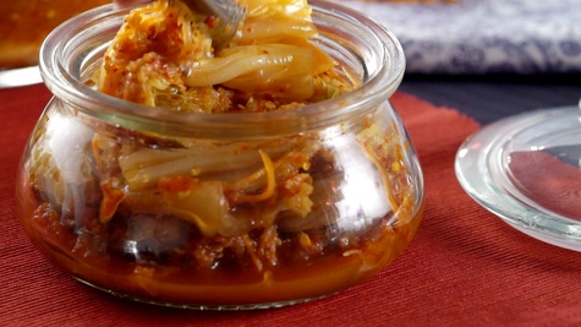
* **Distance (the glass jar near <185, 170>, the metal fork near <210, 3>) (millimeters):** 54
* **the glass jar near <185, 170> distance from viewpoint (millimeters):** 409
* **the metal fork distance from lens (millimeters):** 438
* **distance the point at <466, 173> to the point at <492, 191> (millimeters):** 16
